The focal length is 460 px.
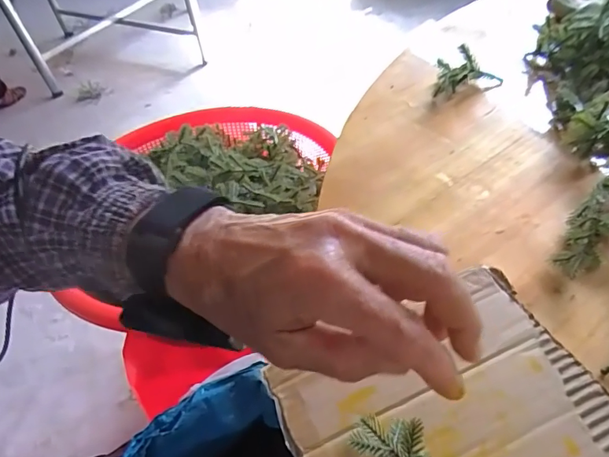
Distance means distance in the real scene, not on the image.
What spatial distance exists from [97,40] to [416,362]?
261.0cm

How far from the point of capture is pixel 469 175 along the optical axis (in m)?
0.398

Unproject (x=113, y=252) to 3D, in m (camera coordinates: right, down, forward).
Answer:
(-0.094, 0.013, 0.226)

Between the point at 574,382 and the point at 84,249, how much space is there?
279mm

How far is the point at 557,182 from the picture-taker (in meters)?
0.380

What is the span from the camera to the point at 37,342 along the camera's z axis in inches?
46.42

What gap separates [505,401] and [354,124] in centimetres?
30.5

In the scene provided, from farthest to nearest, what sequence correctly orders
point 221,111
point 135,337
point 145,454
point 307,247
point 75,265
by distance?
point 221,111, point 135,337, point 145,454, point 75,265, point 307,247

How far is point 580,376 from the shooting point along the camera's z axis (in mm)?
255

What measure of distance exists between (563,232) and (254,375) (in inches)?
10.22

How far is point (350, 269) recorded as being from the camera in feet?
0.589

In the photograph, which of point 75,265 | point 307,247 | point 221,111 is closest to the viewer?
point 307,247

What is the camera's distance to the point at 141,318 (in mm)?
254

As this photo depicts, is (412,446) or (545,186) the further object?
(545,186)

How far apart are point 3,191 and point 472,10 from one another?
608 millimetres

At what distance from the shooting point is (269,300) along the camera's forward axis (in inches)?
7.43

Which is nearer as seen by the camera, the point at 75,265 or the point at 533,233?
the point at 75,265

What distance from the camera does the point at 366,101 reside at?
0.499m

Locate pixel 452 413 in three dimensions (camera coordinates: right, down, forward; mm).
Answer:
(84, 106, 248)

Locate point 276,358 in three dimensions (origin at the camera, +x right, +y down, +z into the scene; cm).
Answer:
(-1.2, 5.9, 20.0)

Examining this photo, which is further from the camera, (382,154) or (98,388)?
(98,388)

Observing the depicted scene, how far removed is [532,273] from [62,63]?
2.356m

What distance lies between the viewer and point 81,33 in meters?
2.343
